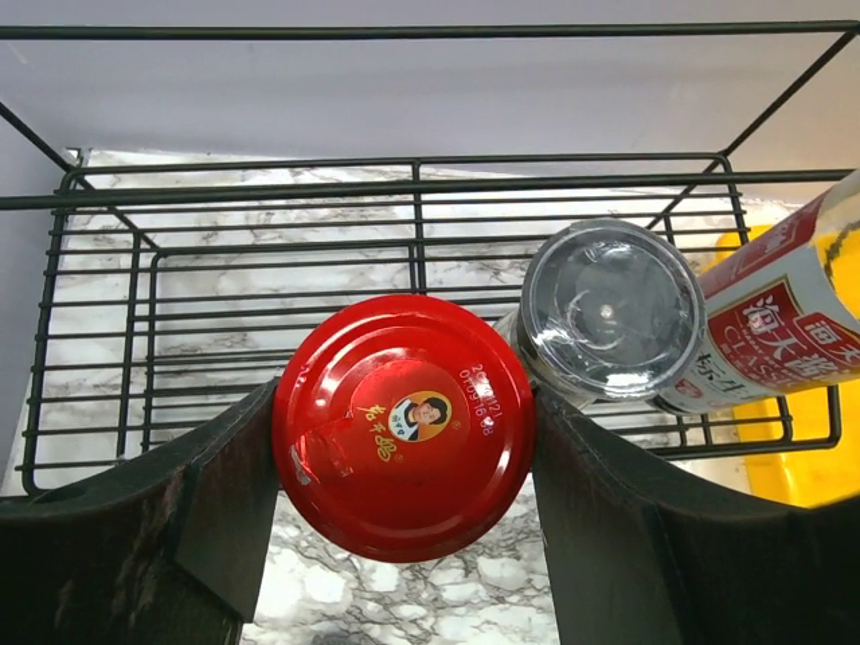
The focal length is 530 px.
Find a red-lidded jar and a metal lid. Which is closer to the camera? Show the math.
Red-lidded jar: pixel (405, 417), depth: about 12.2 cm
Metal lid: pixel (613, 303), depth: about 17.5 cm
Depths: 12.2 < 17.5
Closer to the camera: red-lidded jar
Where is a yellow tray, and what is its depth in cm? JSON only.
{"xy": [810, 477], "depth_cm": 43.4}
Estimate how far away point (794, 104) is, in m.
0.38
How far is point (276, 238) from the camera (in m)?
0.46
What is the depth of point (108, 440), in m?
0.41
